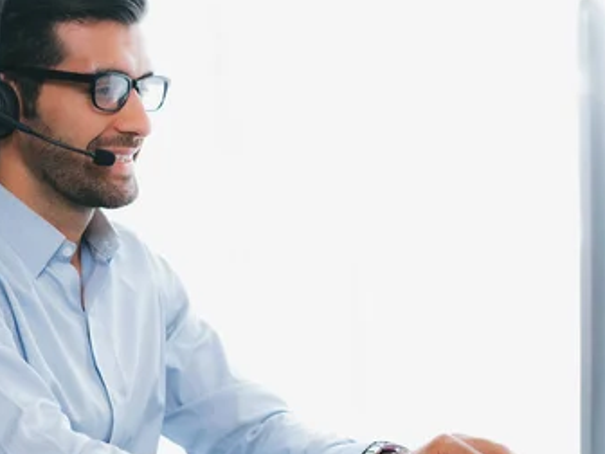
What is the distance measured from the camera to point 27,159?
175cm

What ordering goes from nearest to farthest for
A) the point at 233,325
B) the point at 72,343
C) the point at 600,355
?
1. the point at 600,355
2. the point at 72,343
3. the point at 233,325

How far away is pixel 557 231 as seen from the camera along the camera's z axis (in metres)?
3.15

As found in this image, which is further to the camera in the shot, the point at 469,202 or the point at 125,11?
the point at 469,202

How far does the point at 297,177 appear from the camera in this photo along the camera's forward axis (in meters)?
3.63

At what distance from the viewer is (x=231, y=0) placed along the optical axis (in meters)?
3.78

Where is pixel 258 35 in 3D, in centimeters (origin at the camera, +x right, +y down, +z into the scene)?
(-12, -54, 372)

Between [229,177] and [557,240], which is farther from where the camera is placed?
[229,177]

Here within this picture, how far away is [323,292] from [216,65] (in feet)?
2.47

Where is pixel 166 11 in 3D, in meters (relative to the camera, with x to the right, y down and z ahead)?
(-0.40, -0.63, 3.84)

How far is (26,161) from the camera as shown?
69.1 inches

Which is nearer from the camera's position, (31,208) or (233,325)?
(31,208)

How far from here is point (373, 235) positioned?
3.46 metres

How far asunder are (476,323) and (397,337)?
24 centimetres

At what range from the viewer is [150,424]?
1.82m

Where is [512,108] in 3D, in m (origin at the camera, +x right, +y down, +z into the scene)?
(0.51, -0.28, 3.20)

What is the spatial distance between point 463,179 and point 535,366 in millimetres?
493

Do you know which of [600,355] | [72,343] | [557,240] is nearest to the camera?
[600,355]

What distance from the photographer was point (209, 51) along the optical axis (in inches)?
151

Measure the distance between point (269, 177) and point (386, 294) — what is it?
0.52 m

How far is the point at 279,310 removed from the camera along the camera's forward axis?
144 inches

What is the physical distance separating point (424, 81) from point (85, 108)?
5.79 ft

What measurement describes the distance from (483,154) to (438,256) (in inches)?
11.3
